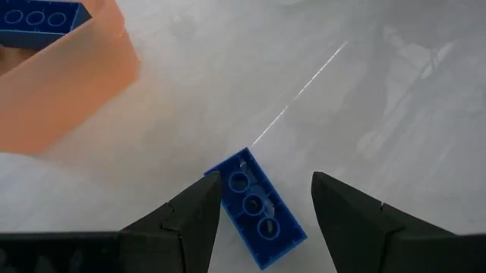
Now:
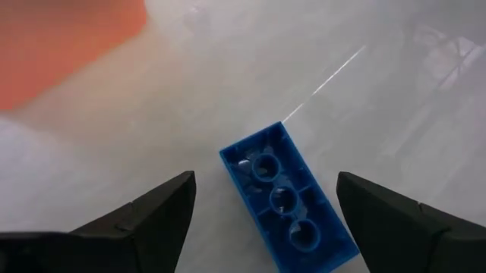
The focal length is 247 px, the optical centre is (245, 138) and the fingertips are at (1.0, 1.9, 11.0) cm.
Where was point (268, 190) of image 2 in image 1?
[242, 198]
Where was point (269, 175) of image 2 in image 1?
[243, 187]
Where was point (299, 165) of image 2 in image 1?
[262, 178]
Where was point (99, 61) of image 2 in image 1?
[105, 104]
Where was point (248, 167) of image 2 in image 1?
[226, 182]
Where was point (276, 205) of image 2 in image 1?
[248, 209]
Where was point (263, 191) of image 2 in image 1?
[238, 199]
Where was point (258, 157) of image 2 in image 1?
[233, 174]
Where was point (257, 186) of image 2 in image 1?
[234, 195]
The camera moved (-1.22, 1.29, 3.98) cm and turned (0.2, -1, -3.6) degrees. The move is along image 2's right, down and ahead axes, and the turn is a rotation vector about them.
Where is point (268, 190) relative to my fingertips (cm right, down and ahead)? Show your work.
Match in image 1: (242, 198)
Lens distortion: small
Corrected for the turn = (242, 198) rotated by (-0.2, 1, 3.6) degrees = (243, 199)
Disparity in x = 243 - 268 = -25 px
Pixels from centre = 243 - 245 = -2 px
Depth = (focal length * move right - pixels from centre * move ahead) / disparity = (247 * (-1.22) - (-2) * 3.98) / (-25) = (-301.34 - (-7.96)) / (-25) = -293.38 / (-25) = 11.7 cm
Right of the camera = (x - centre x) * depth / focal length = (268 - 245) * 11.7 / 247 = 1.1 cm
Down from the camera = (y - centre y) * depth / focal length = (190 - 138) * 11.7 / 247 = 2.5 cm
Offset = (right, down, depth) - fingertips = (1.1, 2.5, 11.7) - (1.0, 1.9, 11.0) = (0.1, 0.6, 0.7) cm
Between the fingers? maybe
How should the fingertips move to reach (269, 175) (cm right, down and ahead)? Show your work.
Match in image 1: (243, 187)
Lens distortion: small
Corrected for the turn = (243, 187) rotated by (-0.2, 1, 3.6) degrees = (244, 188)
Disparity in x = 244 - 269 = -25 px
Pixels from centre = 244 - 245 = -1 px
Depth = (focal length * move right - pixels from centre * move ahead) / disparity = (247 * (-1.22) - (-1) * 3.98) / (-25) = (-301.34 - (-3.98)) / (-25) = -297.36 / (-25) = 11.9 cm
Right of the camera = (x - centre x) * depth / focal length = (269 - 245) * 11.9 / 247 = 1.2 cm
Down from the camera = (y - centre y) * depth / focal length = (175 - 138) * 11.9 / 247 = 1.8 cm
Offset = (right, down, depth) - fingertips = (1.2, 1.8, 11.9) - (1.0, 1.9, 11.0) = (0.2, -0.1, 0.9) cm
Between the fingers? maybe
